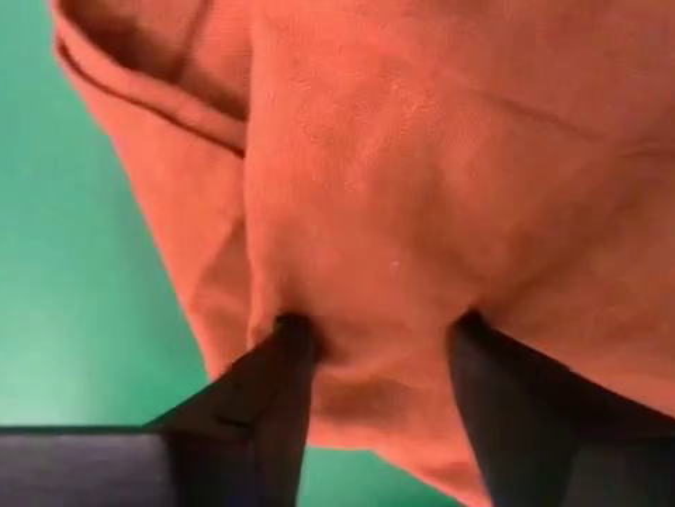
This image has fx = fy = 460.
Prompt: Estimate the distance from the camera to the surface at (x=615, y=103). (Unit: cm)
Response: About 8.4 cm.

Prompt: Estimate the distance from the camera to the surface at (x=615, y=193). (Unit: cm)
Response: About 9.2 cm.

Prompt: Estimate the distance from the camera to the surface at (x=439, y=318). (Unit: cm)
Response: About 10.3 cm.

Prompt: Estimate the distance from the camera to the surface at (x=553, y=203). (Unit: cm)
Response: About 9.2 cm.

